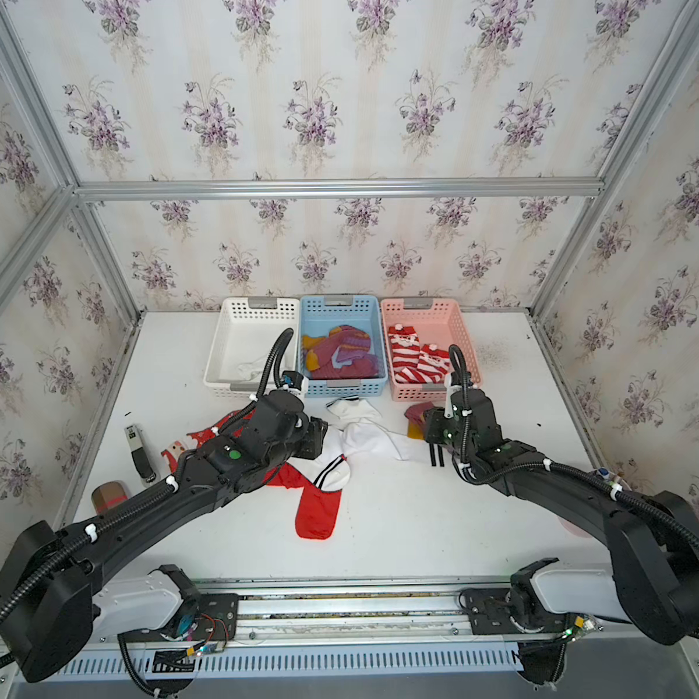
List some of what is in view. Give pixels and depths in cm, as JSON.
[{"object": "red white striped santa sock", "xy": [405, 339], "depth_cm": 113.0}, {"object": "aluminium rail front", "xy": [278, 615], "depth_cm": 75.1}, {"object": "small black tool", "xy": [133, 437], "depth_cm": 92.1}]
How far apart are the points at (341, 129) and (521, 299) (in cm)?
72.0
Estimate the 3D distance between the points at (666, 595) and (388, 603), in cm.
46.0
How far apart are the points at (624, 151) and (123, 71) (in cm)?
101.2
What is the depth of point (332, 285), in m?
1.197
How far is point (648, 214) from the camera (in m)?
0.874
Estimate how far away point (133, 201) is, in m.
1.002
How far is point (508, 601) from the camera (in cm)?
74.2
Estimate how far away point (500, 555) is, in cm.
81.9
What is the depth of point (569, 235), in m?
1.067
